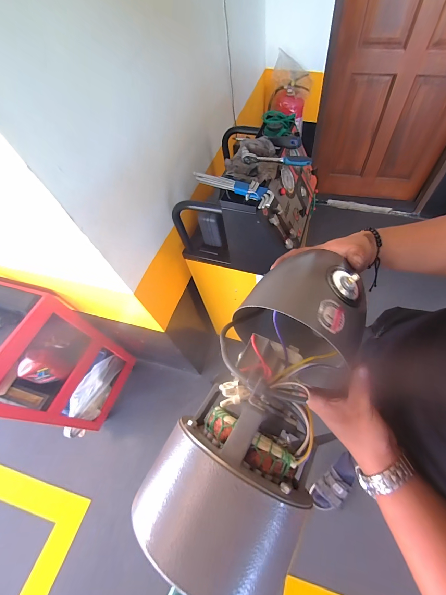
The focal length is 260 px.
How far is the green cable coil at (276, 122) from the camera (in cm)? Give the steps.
Edges: (262, 124), (295, 124)
True size ≈ 10.2 cm
Size in the image = 295 − 262 = 33 px
Distance = focal length × true size ÷ size in the image = 260 × 10.2 ÷ 33 = 80.4 cm
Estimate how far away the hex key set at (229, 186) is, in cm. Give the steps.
Edges: (195, 172), (270, 205)
True size ≈ 19.8 cm
Size in the image = √((270 − 195)² + (205 − 172)²) = 82 px
Distance = focal length × true size ÷ size in the image = 260 × 19.8 ÷ 82 = 62.8 cm
